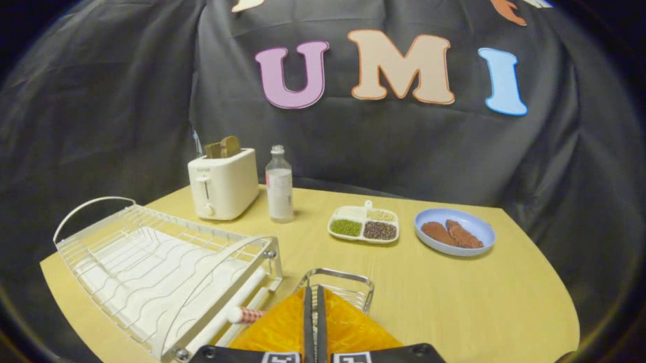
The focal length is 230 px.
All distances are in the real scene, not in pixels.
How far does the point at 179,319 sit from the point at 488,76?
3.628ft

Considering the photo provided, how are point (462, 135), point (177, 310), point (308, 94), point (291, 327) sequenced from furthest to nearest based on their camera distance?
point (308, 94), point (462, 135), point (177, 310), point (291, 327)

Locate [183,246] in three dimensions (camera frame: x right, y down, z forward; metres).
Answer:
(-0.303, 0.154, 0.413)

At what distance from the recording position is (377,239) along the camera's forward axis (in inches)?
17.51

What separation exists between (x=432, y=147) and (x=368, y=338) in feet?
2.508

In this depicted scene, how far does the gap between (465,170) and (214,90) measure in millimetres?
1088

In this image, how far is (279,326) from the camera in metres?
0.085

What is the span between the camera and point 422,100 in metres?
0.689

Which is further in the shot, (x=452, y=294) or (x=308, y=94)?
(x=308, y=94)

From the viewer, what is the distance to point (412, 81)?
678 millimetres

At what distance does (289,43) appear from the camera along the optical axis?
75.6cm

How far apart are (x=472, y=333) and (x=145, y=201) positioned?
3.619 feet

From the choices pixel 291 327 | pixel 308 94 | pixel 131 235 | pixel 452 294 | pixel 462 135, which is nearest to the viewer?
pixel 291 327

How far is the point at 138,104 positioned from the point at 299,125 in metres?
0.693

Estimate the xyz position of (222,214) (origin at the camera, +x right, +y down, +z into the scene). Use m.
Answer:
(-0.251, 0.091, 0.532)

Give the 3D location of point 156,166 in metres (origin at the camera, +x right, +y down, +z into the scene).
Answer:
(-0.695, -0.089, 0.782)

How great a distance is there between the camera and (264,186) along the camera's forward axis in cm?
78.9

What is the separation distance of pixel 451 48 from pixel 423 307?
89.8cm

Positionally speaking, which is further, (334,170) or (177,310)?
(334,170)

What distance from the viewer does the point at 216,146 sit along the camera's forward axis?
1.894 ft

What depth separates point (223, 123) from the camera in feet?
3.064

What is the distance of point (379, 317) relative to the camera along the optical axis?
266mm

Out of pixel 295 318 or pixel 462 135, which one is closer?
pixel 295 318
